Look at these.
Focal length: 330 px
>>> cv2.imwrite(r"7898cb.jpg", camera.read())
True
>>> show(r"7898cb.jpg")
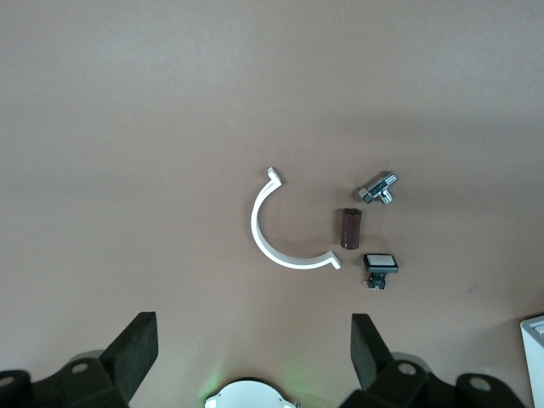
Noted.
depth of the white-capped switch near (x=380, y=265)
52.8 cm
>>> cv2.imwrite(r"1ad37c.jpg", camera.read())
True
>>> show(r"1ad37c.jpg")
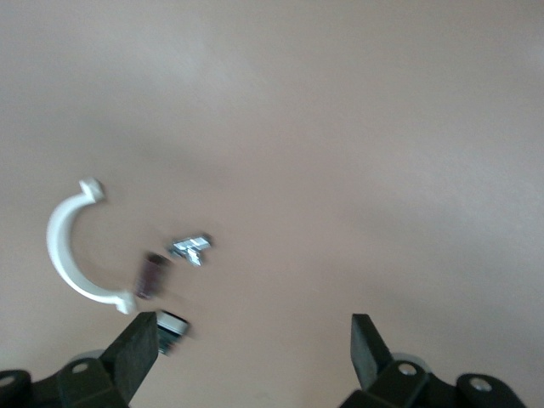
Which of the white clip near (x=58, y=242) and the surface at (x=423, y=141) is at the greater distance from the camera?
the white clip near (x=58, y=242)
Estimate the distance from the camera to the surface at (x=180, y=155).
45.0 cm
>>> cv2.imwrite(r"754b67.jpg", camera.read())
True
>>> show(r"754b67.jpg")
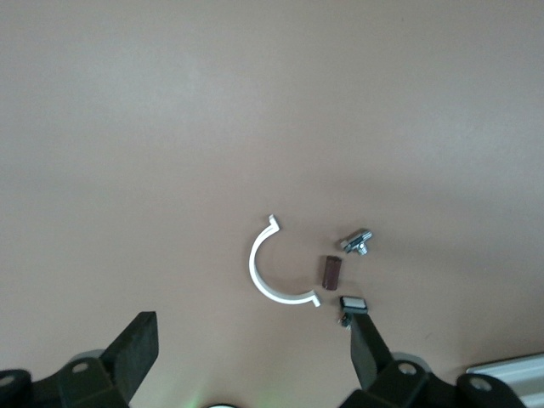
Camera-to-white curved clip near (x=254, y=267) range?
62.7 cm
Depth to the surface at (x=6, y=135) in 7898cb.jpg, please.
51.1 cm
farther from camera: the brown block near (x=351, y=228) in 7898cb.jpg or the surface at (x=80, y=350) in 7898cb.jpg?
the surface at (x=80, y=350) in 7898cb.jpg
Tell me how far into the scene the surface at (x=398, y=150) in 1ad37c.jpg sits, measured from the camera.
41.6 cm
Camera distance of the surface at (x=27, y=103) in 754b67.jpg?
58.5 cm
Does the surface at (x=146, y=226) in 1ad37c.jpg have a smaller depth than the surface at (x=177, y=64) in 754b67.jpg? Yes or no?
yes
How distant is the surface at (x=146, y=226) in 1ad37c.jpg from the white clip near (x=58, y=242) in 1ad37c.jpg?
13.2 cm
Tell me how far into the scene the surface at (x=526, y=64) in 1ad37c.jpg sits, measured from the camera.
38.0 cm
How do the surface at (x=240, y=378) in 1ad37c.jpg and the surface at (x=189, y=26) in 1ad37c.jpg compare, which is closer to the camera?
the surface at (x=189, y=26) in 1ad37c.jpg
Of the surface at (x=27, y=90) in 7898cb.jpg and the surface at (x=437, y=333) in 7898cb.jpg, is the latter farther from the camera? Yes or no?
yes
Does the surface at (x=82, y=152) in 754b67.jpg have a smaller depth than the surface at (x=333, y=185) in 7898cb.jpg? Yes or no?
no
